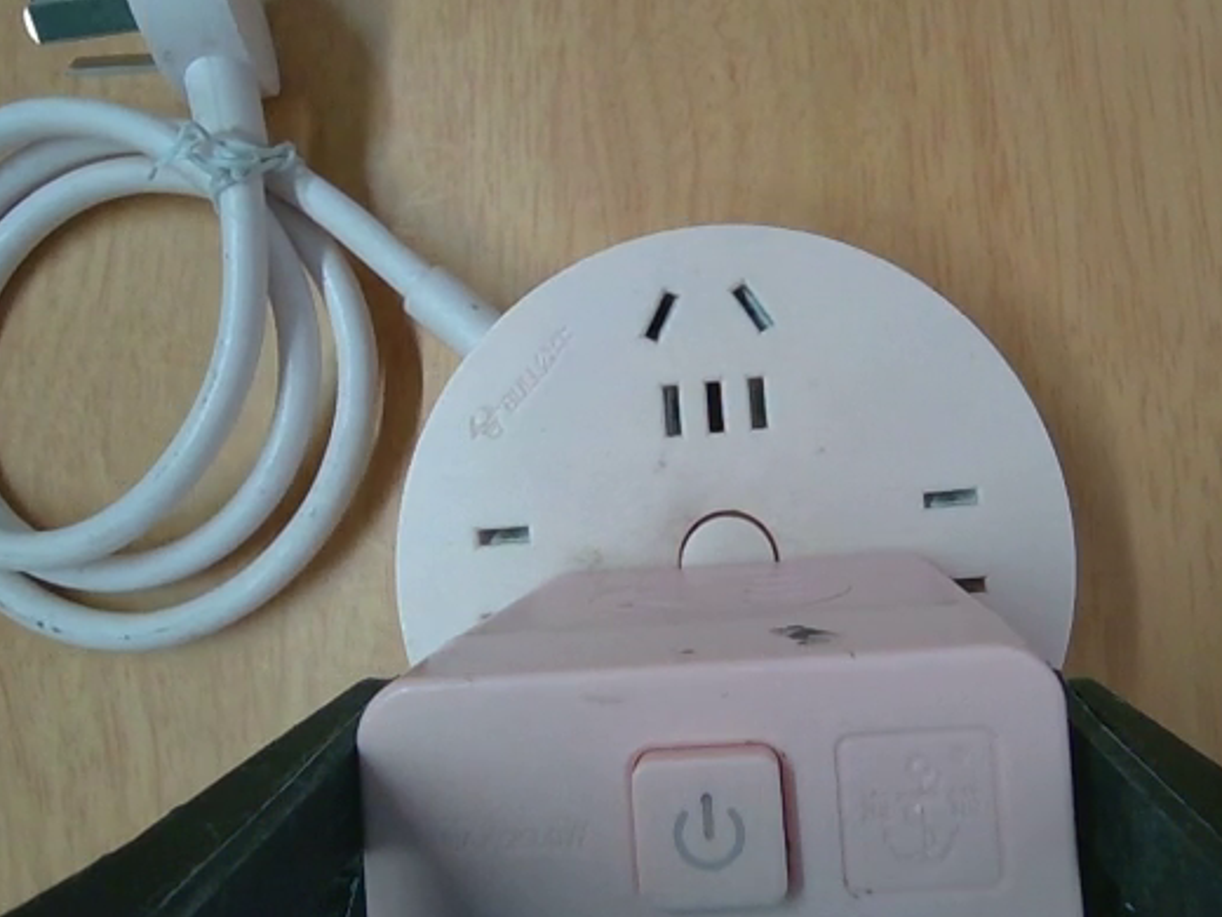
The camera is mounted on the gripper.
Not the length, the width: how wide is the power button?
1.2 centimetres
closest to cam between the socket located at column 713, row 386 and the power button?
the power button
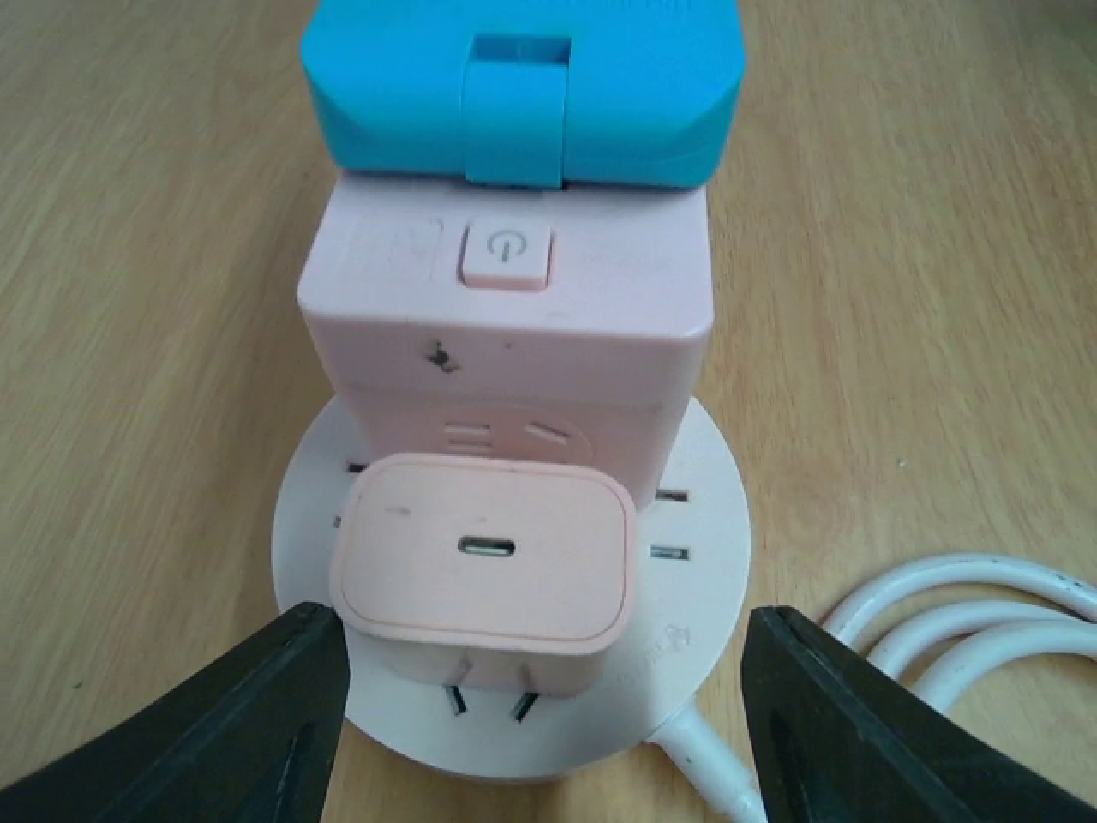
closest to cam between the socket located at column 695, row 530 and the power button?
the power button
